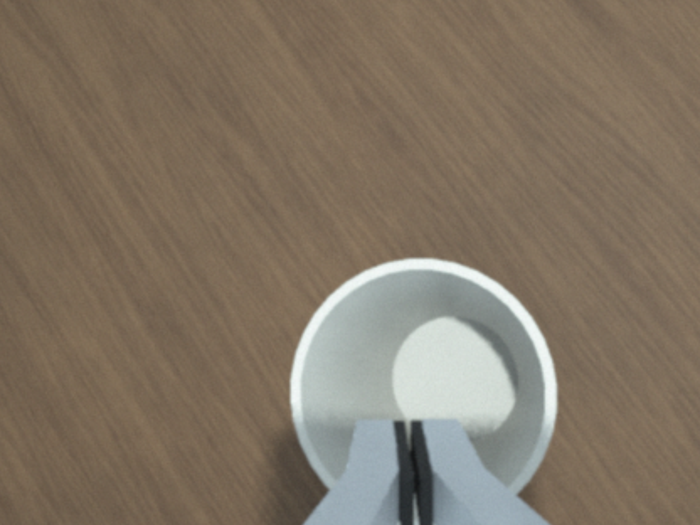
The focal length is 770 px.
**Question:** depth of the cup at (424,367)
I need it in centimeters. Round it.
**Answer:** 31 cm

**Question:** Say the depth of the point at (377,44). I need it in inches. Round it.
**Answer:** 13 in

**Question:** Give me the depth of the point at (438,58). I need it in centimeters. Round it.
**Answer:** 32 cm

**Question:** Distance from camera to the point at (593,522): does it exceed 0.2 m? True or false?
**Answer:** True

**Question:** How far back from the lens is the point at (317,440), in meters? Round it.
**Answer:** 0.24 m

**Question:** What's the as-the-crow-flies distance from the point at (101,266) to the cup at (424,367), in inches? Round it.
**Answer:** 6 in

